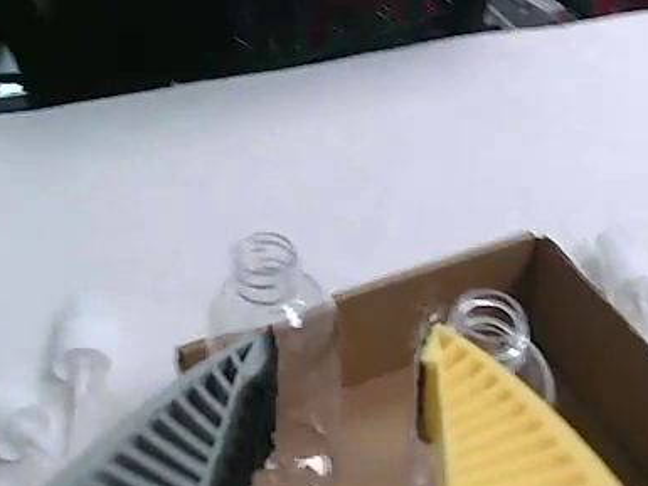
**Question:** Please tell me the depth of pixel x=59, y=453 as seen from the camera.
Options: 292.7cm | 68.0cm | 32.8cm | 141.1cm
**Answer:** 32.8cm

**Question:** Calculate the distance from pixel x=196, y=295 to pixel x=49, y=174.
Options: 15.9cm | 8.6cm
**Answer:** 15.9cm

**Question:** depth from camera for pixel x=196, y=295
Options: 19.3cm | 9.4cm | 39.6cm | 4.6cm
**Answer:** 39.6cm

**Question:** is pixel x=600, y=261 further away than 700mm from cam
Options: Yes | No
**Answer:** No

